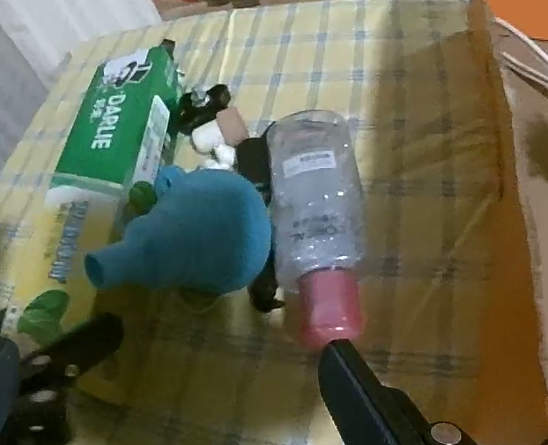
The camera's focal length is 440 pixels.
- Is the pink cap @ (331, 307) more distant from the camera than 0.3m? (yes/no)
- no
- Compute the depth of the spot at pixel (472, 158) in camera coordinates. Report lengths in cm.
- The spot at pixel (472, 158) sits about 23.4cm away.
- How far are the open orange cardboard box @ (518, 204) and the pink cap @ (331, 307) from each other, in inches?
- About 3.4in, straight-line.
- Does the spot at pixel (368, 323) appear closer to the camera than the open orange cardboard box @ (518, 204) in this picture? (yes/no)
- no
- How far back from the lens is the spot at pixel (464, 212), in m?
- 0.218m from the camera.
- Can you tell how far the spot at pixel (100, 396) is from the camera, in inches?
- That's 7.7in.
